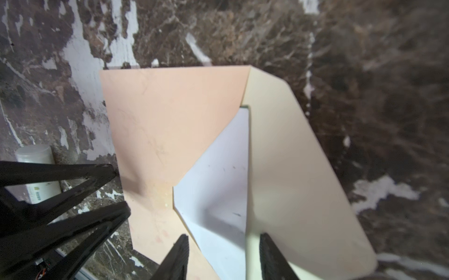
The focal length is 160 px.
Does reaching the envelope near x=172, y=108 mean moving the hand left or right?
left
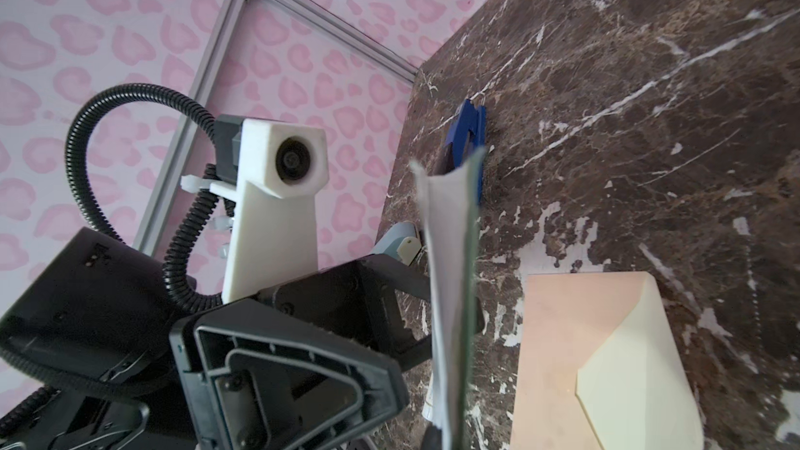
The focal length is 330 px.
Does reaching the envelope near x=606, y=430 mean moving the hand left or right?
right
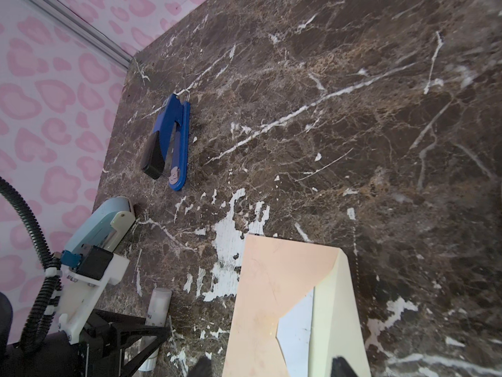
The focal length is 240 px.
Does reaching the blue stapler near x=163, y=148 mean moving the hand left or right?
left
